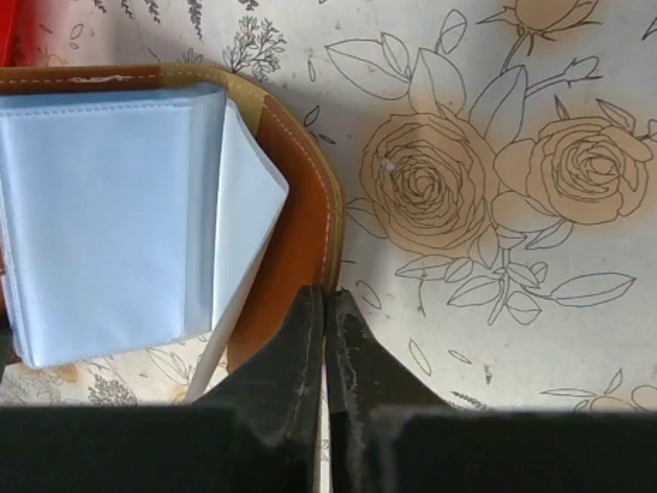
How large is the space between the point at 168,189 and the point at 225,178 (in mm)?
17

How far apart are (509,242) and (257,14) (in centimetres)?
9.3

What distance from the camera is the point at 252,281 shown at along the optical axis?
0.596 feet

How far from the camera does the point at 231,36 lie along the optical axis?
0.177 meters

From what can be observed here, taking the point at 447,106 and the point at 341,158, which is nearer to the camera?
the point at 447,106

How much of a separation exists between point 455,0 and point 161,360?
0.660ft

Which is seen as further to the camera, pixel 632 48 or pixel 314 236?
pixel 314 236

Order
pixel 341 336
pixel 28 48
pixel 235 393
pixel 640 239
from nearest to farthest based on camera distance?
pixel 235 393 < pixel 341 336 < pixel 640 239 < pixel 28 48

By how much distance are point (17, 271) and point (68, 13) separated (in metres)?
0.096

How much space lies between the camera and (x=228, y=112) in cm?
17.0

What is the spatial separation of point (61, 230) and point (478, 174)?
0.380 feet

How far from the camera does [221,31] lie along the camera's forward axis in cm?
17.8

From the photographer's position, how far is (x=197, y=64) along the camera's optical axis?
0.178 m

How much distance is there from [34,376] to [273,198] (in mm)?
266

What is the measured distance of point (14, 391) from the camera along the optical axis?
15.22 inches

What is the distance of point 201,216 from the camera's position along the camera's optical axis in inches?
7.19

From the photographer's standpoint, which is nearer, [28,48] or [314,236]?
[314,236]

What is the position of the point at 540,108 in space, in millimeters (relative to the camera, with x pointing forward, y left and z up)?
(137, -48, 32)

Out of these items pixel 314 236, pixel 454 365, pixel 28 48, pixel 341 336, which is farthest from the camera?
pixel 28 48

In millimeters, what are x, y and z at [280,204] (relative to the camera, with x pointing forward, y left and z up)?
(163, 13, 11)

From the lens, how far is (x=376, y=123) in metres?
0.163

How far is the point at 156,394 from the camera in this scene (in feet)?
0.948

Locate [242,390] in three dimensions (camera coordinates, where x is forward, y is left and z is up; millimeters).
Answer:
(83, 12, -19)
